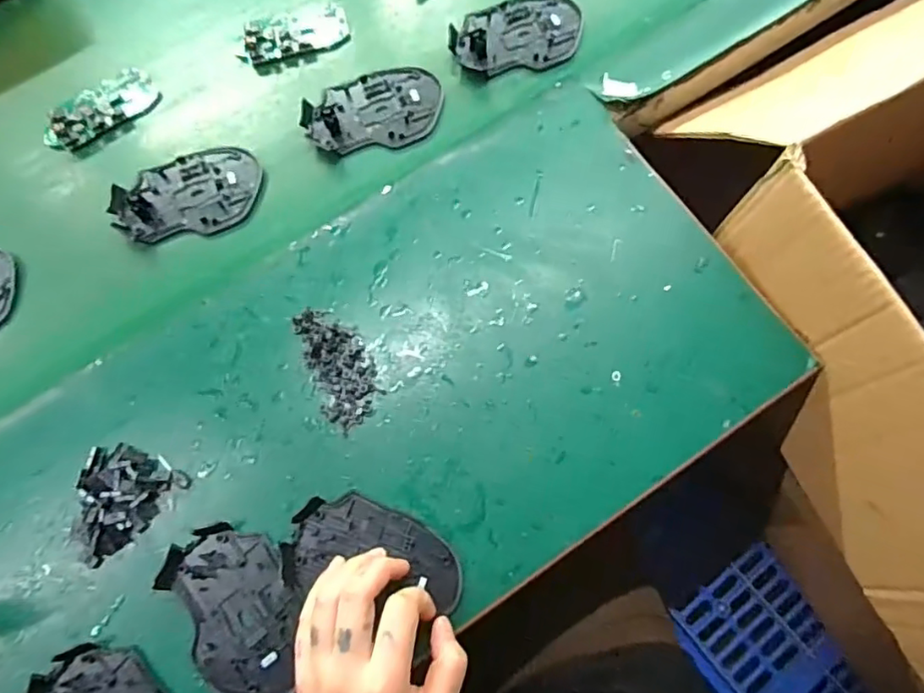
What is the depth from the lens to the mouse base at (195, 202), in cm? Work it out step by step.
Edges: (110, 222), (265, 176)
Physical size across the line of sight ~ 13.0 cm
Apparent size = sqrt((265 - 110)**2 + (222 - 176)**2) = 162 px
Focal length ~ 580 px
Depth = focal length * physical size / apparent size = 580 * 13.0 / 162 = 46.5 cm
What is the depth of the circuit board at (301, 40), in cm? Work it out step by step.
Edges: (239, 57), (349, 27)
Physical size across the line of sight ~ 10.0 cm
Apparent size = sqrt((349 - 239)**2 + (57 - 27)**2) = 114 px
Depth = focal length * physical size / apparent size = 580 * 10.0 / 114 = 50.9 cm
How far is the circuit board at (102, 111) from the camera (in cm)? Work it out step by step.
Edges: (43, 142), (153, 81)
Physical size across the line of sight ~ 10.6 cm
Apparent size = sqrt((153 - 43)**2 + (142 - 81)**2) = 126 px
Depth = focal length * physical size / apparent size = 580 * 10.6 / 126 = 48.8 cm
